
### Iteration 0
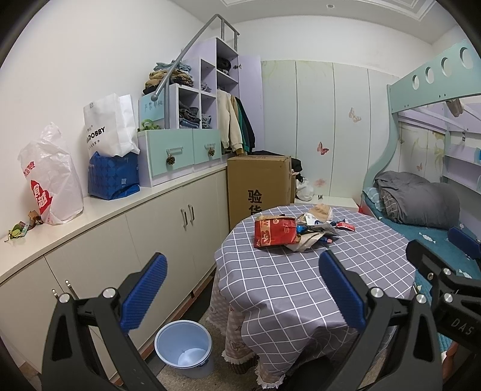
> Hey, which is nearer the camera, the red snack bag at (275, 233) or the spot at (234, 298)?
the spot at (234, 298)
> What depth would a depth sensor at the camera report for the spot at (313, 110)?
approx. 158.7 cm
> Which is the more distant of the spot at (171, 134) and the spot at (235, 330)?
the spot at (171, 134)

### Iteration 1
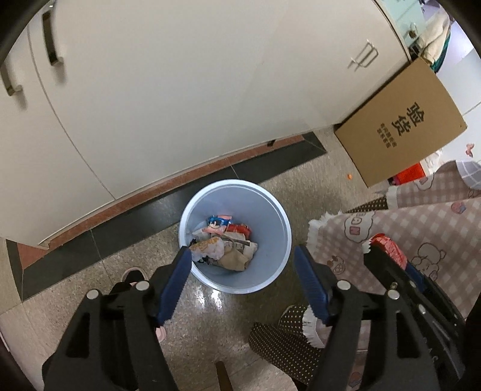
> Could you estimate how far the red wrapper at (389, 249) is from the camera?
approx. 10.0 cm
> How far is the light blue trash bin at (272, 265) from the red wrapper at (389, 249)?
approx. 33.5 cm
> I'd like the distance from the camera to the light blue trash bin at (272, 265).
approx. 41.1 cm
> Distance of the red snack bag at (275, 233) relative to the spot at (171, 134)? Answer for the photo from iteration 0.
approx. 80.8 cm
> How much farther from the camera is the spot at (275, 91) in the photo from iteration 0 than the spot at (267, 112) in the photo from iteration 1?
114.6 cm
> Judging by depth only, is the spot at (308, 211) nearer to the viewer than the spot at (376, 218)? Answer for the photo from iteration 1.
no
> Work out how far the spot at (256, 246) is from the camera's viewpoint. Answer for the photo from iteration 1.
approx. 53.1 cm
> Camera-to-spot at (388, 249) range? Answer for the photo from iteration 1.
approx. 10.0 cm
